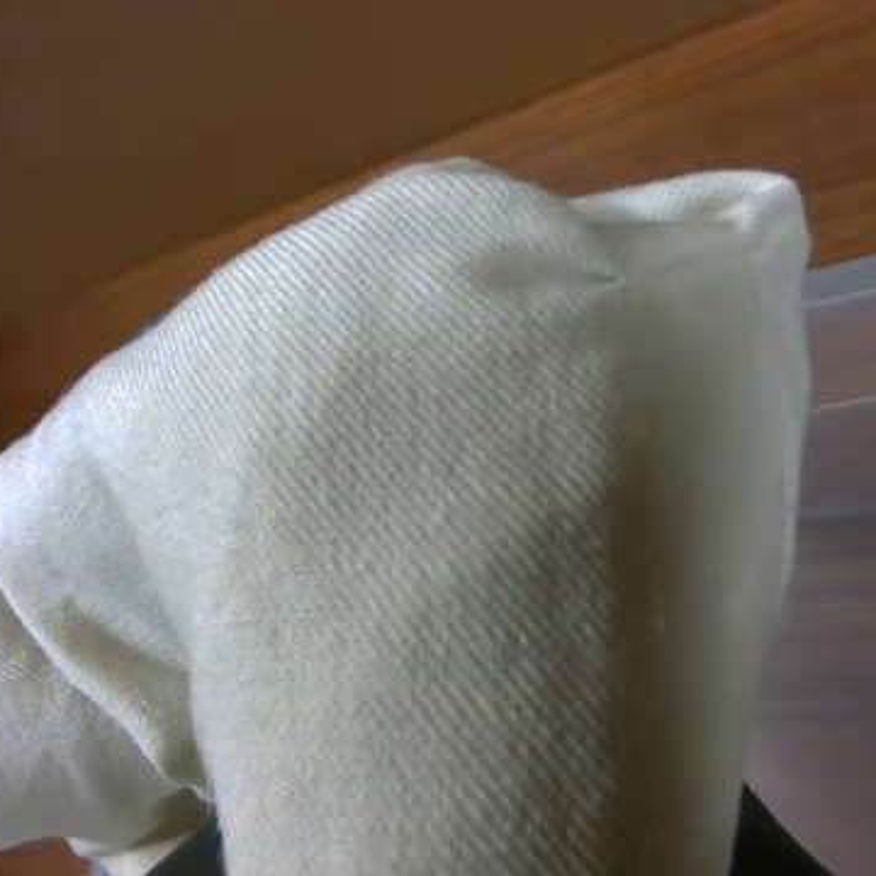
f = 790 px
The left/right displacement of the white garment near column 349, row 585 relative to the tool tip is 0.5 in left.
